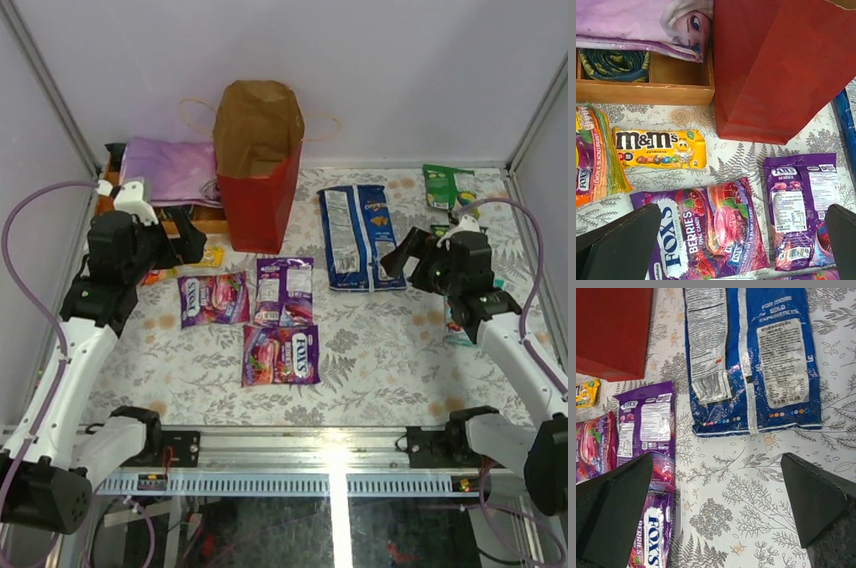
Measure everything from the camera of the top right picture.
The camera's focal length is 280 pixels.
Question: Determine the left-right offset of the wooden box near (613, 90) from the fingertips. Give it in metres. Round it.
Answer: 0.18 metres to the left

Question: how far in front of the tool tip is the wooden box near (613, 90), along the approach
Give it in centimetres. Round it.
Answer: about 24 centimetres

